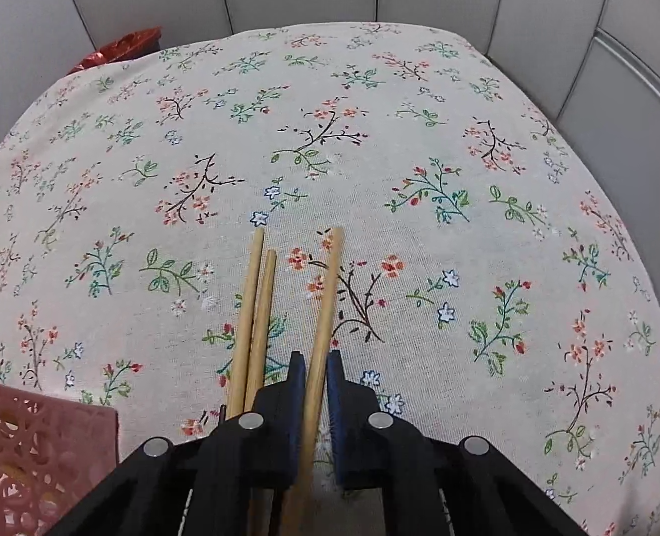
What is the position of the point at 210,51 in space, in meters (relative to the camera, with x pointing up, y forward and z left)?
(0.236, 0.252, 0.124)

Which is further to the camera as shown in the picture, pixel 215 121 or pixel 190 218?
pixel 215 121

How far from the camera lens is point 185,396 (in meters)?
0.116

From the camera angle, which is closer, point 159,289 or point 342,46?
point 159,289

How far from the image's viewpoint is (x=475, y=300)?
13.3 cm

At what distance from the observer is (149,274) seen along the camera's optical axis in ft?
0.465

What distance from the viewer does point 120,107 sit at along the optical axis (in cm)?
22.0

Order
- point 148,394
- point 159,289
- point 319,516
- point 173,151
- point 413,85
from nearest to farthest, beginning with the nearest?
point 319,516
point 148,394
point 159,289
point 173,151
point 413,85

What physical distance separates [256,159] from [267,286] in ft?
0.276

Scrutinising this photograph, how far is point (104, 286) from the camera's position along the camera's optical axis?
13.9cm

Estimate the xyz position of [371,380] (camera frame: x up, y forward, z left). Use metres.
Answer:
(-0.046, 0.119, -0.017)

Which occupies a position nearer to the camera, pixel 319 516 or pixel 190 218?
pixel 319 516

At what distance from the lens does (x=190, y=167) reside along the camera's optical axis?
174 millimetres

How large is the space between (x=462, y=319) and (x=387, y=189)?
78 mm

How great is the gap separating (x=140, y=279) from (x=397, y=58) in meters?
0.276

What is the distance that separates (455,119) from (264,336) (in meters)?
0.194

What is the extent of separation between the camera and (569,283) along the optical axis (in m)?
0.134

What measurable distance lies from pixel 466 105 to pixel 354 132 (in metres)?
0.101

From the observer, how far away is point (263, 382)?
4.68 inches

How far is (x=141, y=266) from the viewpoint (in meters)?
0.144

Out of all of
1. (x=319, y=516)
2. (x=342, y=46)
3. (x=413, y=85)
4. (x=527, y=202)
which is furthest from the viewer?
(x=342, y=46)

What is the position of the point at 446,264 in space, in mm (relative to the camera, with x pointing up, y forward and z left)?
(2, 141, -56)

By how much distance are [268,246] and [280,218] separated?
0.017 metres
